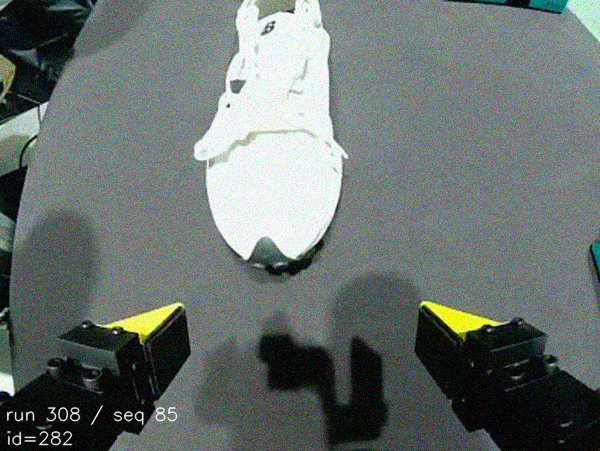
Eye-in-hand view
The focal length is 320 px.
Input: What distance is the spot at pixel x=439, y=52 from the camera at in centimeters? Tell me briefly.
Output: 32.3 cm from the camera.
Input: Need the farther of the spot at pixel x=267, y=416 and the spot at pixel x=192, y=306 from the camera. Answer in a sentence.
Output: The spot at pixel x=192, y=306 is deeper.
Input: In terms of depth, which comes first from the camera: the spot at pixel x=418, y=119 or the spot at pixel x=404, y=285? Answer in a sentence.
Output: Pretty sure it's the spot at pixel x=404, y=285.
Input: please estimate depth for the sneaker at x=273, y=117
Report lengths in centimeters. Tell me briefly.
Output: Close to 20.7 cm.
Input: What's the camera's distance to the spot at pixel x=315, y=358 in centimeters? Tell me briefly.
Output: Somewhere near 22.4 cm.
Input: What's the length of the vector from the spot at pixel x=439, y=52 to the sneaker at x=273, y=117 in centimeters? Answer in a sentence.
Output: It's about 25.7 cm.
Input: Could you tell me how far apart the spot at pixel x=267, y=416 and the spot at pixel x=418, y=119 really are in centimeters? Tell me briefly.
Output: About 29.4 cm apart.
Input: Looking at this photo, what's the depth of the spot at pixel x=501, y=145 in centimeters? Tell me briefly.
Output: 27.4 cm, roughly.
